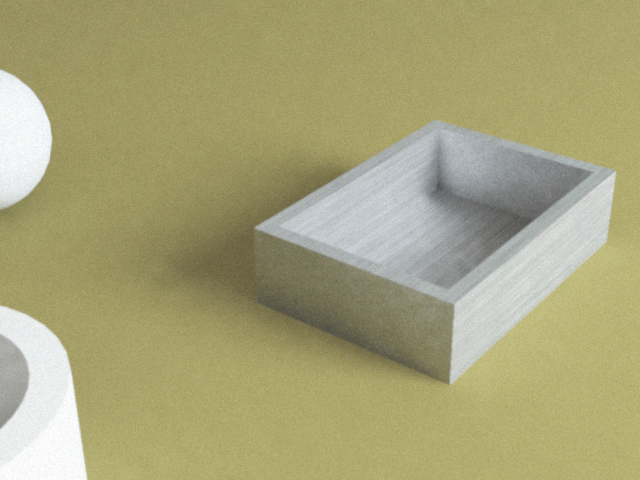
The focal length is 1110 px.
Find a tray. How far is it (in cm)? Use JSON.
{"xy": [435, 238], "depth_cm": 47.8}
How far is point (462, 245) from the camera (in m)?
0.472
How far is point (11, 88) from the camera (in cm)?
48.2
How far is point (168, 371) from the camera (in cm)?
40.1
